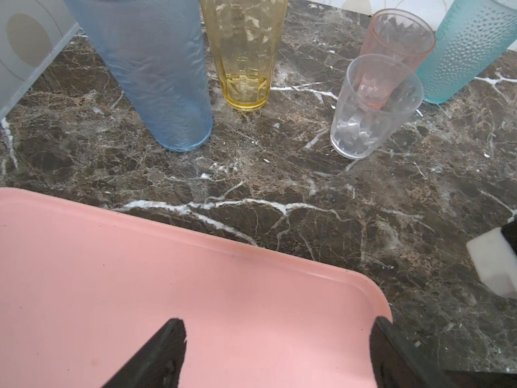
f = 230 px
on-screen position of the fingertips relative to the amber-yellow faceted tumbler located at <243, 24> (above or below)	Below.
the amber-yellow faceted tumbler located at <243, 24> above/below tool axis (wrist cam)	Up by 5.1 inches.
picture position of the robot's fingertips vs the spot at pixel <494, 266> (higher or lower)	Lower.
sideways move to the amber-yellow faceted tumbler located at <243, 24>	Left by 1.0 inches.
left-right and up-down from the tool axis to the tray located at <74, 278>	Left by 6.7 inches, down by 2.1 inches.
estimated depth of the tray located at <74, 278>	7.6 inches.
